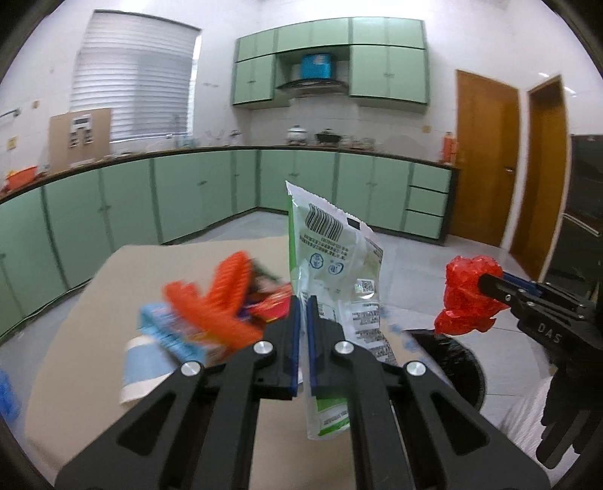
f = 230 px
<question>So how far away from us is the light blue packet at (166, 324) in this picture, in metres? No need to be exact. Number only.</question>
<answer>0.23</answer>
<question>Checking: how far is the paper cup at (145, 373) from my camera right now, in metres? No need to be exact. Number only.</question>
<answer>0.17</answer>
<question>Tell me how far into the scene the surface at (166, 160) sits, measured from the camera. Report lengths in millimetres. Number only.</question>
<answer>1455</answer>
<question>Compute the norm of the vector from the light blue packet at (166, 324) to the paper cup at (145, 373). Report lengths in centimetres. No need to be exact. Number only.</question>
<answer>7</answer>
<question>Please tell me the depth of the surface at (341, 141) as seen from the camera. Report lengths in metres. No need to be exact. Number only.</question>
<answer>2.29</answer>
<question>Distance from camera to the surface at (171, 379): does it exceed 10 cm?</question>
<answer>no</answer>
